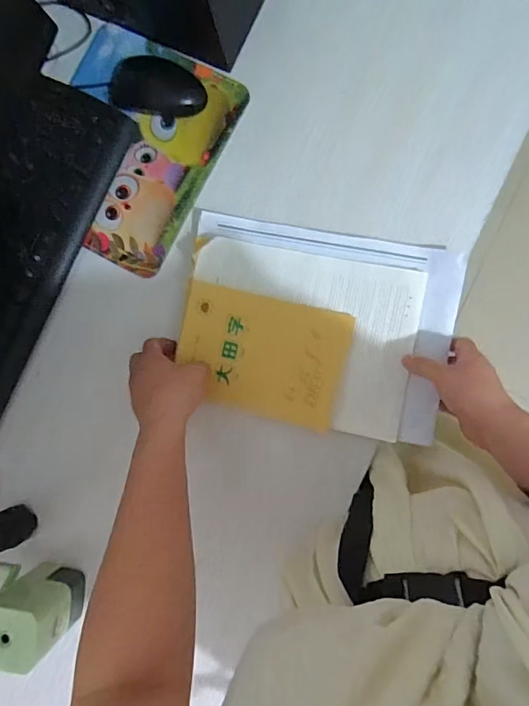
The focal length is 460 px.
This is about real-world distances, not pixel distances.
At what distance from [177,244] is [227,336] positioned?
0.13 m

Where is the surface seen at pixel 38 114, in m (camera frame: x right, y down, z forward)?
(-0.259, -0.273, 0.528)

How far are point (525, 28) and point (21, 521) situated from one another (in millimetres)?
778

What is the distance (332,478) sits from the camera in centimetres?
49.7

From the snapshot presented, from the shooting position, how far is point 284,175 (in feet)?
1.75

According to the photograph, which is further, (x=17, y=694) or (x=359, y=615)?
(x=17, y=694)

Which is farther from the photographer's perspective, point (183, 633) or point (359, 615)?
point (183, 633)

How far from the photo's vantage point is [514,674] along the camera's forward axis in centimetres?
19.7

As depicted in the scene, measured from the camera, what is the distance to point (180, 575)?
1.201 ft

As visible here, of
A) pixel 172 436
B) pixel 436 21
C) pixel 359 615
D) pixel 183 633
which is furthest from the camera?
pixel 436 21

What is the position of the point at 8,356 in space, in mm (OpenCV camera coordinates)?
(-304, 4, 548)

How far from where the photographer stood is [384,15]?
0.51 metres

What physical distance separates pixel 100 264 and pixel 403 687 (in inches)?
19.62

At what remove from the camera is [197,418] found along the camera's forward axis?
507 millimetres

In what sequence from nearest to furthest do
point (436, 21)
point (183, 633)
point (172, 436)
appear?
1. point (183, 633)
2. point (172, 436)
3. point (436, 21)

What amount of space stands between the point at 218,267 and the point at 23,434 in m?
0.31

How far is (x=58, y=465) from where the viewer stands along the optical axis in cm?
55.7

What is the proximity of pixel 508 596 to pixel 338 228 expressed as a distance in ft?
1.30

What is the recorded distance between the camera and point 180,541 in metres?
0.38

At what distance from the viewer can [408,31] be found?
0.50 metres

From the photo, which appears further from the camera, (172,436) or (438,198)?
(438,198)

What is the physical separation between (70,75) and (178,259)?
0.27 metres

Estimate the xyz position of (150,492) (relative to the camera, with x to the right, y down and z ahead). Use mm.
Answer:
(-93, 114, 377)
